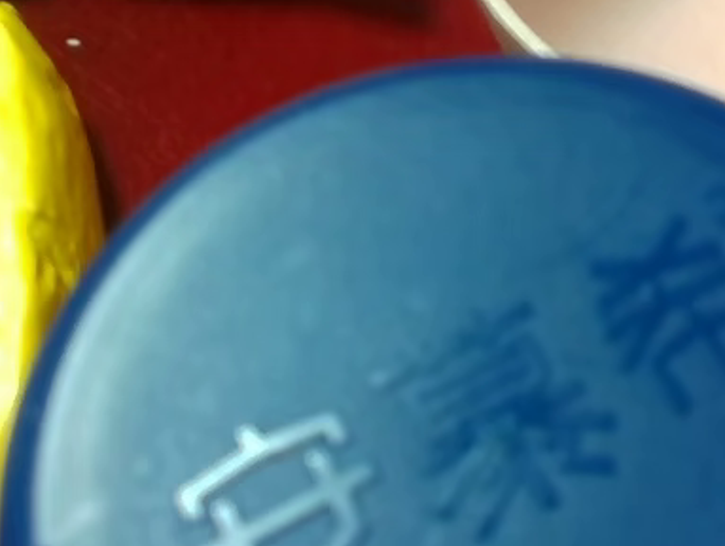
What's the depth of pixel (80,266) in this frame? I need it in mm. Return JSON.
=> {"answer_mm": 244}
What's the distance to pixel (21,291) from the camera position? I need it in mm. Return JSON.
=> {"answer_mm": 230}
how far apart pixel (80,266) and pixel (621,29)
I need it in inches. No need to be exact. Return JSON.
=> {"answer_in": 5}
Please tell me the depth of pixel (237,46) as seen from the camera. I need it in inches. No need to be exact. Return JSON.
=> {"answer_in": 12}
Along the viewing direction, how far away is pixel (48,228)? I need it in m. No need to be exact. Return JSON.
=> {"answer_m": 0.24}
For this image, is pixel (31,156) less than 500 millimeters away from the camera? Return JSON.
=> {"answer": true}
